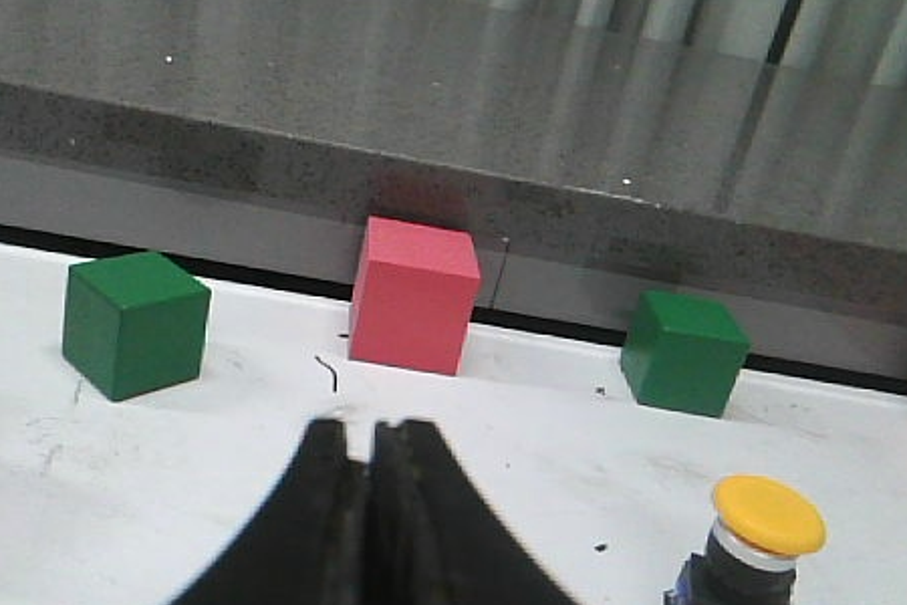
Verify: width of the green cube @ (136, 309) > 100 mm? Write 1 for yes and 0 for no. 0
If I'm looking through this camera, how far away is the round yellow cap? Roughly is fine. 340 mm
